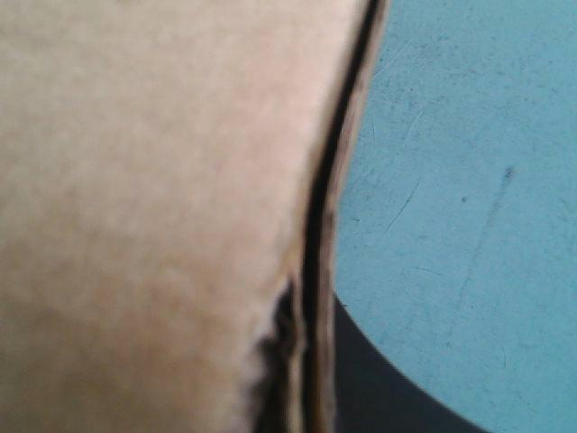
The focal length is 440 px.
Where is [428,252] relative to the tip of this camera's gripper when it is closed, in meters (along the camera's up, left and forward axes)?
(-0.005, -0.090, 0.167)

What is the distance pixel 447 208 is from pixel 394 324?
3.31 inches

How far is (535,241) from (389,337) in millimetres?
116

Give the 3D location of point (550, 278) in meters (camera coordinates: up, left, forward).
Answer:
(-0.053, -0.168, 0.289)

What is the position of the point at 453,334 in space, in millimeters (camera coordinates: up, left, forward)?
(-86, -102, 277)

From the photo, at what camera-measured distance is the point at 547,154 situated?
0.310m

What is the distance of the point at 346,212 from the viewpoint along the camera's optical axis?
294mm

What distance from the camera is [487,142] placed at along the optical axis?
1.020 ft

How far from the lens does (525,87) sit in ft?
1.060

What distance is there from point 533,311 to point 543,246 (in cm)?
4.3

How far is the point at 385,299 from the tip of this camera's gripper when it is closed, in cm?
17.3

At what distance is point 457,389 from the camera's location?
26.9cm

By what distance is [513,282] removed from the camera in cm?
28.7

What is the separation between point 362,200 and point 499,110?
12.0cm

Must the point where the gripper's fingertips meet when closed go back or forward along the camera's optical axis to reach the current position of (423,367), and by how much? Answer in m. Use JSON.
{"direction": "forward", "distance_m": 0.149}

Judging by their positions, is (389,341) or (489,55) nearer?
(389,341)

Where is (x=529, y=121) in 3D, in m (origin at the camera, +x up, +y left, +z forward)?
(0.052, -0.170, 0.316)

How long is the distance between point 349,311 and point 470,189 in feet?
0.381

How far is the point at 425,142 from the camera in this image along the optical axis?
0.309 m

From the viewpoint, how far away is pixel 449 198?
11.79 inches

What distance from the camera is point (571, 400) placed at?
270 millimetres

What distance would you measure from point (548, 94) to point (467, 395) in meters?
0.215

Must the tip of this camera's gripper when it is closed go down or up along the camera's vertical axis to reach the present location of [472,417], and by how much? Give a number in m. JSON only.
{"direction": "down", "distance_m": 0.099}
